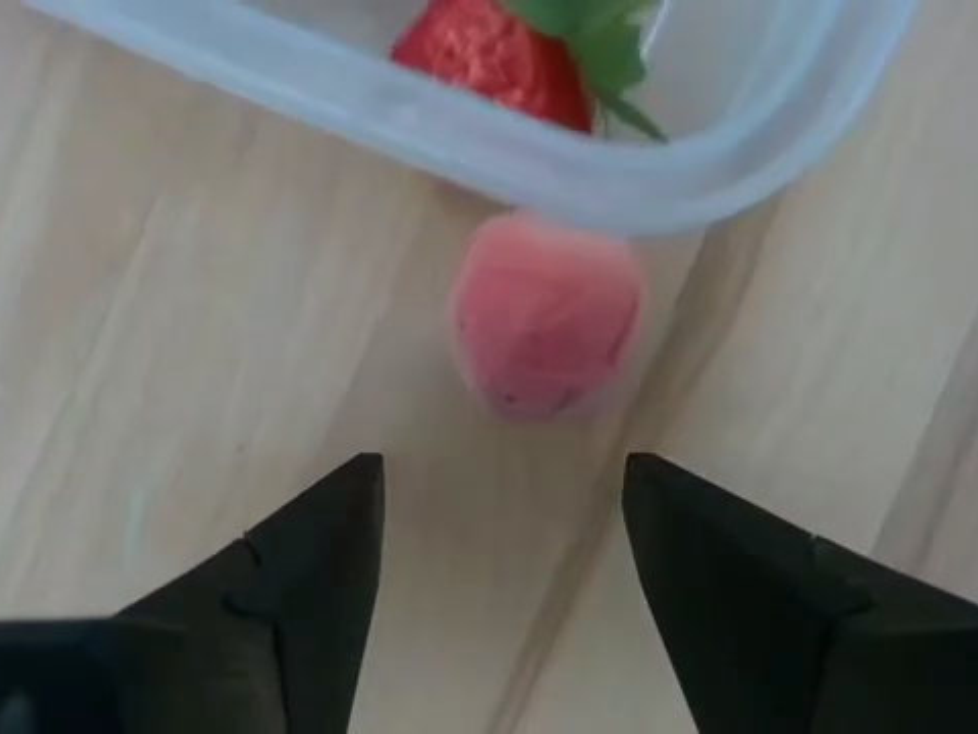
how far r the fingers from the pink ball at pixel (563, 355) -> roughly 2.9 centimeters
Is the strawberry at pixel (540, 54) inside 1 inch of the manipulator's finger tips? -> Nope.
